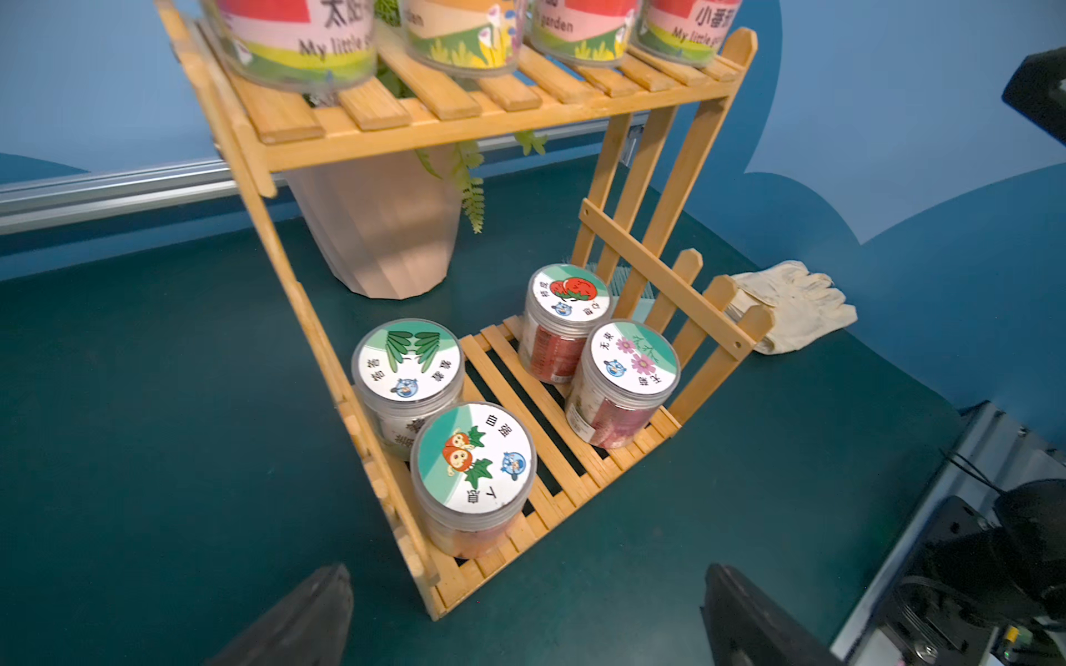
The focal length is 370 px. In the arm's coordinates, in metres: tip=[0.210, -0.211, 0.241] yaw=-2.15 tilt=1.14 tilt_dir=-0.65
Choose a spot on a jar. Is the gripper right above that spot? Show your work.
Jar: pixel (568, 299)
Spot straight below the gripper: (480, 643)
Offset right in the image: about 0.058 m
Offset up in the image: about 0.233 m
Image right, in the arm's axes = (cos(yaw), sin(yaw)) = (cos(-2.15), sin(-2.15)) = (-0.547, -0.837)
Image up, in the arm's axes = (-sin(yaw), cos(yaw)) = (0.837, -0.547)
Move = offset right * image right + offset up * image up = 0.058 * (-0.547, -0.837) + 0.233 * (0.837, -0.547) = (0.163, -0.176) m
Target = tip + move = (0.210, -0.211) + (0.163, -0.176) = (0.373, -0.387) m
Length of the move = sqrt(0.163^2 + (-0.176)^2) = 0.240 m
Lined up (within 0.02 m)? 0.240 >= 0.02, so no
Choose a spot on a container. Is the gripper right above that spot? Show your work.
Container: pixel (472, 454)
Spot straight below the gripper: (480, 643)
Offset right in the image: about -0.017 m
Offset up in the image: about 0.088 m
Image right, in the arm's axes = (cos(yaw), sin(yaw)) = (cos(-2.15), sin(-2.15)) = (-0.547, -0.837)
Image up, in the arm's axes = (-sin(yaw), cos(yaw)) = (0.837, -0.547)
Move = offset right * image right + offset up * image up = -0.017 * (-0.547, -0.837) + 0.088 * (0.837, -0.547) = (0.083, -0.034) m
Target = tip + move = (0.210, -0.211) + (0.083, -0.034) = (0.293, -0.245) m
Length of the move = sqrt(0.083^2 + (-0.034)^2) = 0.090 m
Lined up (within 0.02 m)? 0.090 >= 0.02, so no
